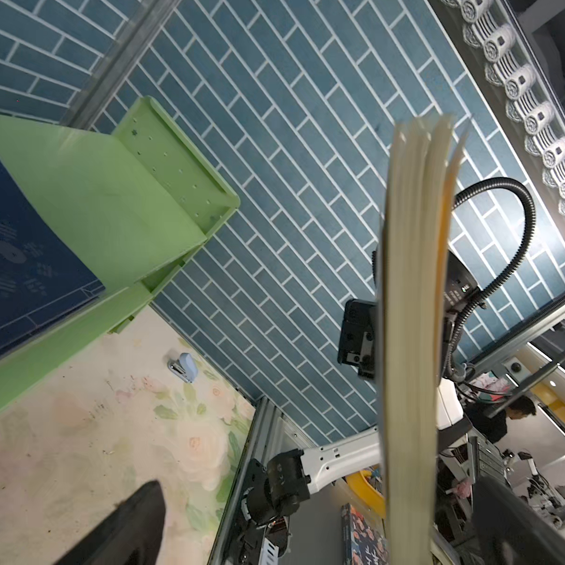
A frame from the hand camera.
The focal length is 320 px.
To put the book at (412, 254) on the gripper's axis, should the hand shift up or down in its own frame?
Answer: up
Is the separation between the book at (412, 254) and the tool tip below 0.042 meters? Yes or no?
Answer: no
